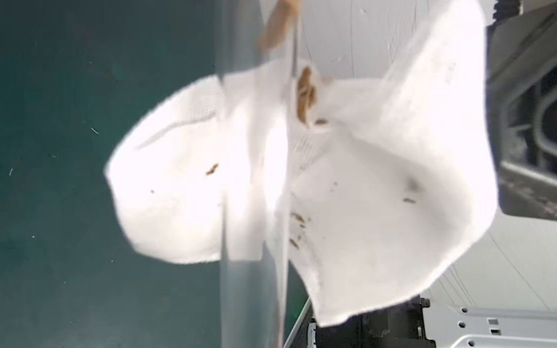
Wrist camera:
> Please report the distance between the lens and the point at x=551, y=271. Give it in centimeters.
about 60.5 cm
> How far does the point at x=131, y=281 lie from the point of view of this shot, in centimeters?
about 25.0 cm
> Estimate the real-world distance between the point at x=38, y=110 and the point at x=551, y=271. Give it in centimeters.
about 75.9 cm
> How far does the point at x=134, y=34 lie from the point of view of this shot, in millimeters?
about 332 mm
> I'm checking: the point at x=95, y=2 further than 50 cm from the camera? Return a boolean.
false
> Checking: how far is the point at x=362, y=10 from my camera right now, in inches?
about 23.5 in
